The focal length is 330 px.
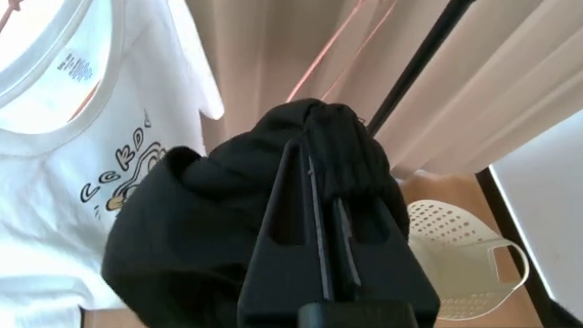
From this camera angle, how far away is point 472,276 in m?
1.200

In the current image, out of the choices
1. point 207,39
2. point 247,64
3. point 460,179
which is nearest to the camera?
point 207,39

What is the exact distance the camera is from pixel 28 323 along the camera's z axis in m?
0.377

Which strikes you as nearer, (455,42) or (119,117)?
(119,117)

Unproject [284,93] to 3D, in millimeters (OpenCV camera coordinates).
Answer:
(-16, -167, 797)

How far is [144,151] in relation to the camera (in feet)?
1.742

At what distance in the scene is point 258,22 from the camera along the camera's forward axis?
22.88 inches

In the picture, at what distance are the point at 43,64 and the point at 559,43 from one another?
0.976m

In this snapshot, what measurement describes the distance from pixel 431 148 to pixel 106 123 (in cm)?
109.1

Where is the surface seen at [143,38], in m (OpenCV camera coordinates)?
(-0.194, -0.164, 0.435)

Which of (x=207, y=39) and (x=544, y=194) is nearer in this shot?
(x=207, y=39)

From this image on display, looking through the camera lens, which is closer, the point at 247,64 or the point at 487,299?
the point at 247,64

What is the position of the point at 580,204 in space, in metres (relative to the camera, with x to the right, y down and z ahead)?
(1.014, 0.142, 1.164)

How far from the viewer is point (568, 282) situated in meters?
1.233

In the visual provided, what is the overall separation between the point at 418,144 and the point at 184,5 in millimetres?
890

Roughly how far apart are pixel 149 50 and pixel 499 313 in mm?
1569

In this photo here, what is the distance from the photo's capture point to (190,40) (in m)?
0.526

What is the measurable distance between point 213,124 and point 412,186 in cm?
110.4

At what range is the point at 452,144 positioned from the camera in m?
1.214

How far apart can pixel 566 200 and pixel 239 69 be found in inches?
50.12

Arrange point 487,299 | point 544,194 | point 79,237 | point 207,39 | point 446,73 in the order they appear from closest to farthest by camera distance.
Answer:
point 79,237 → point 207,39 → point 446,73 → point 487,299 → point 544,194

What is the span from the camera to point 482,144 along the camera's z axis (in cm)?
127.9

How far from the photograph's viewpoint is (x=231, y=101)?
0.735m
